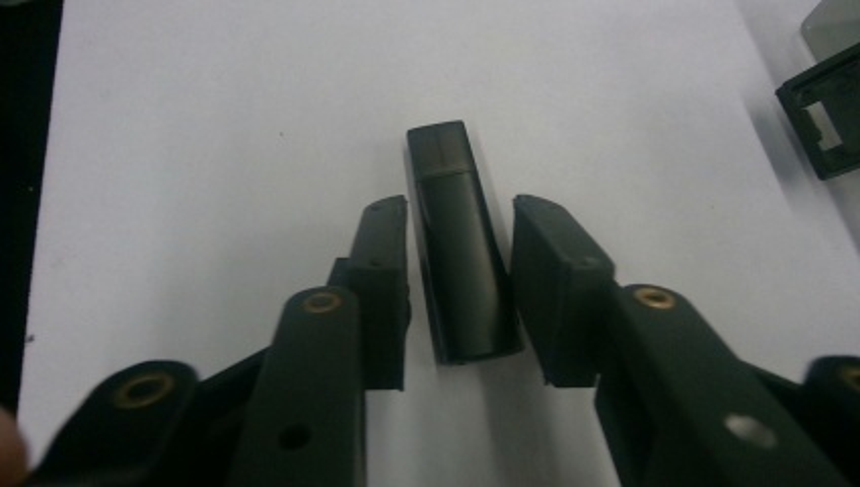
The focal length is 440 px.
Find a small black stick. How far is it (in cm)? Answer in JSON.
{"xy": [461, 252], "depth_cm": 9.6}
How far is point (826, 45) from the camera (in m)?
0.122
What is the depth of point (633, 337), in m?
0.062
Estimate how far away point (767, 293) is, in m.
0.106
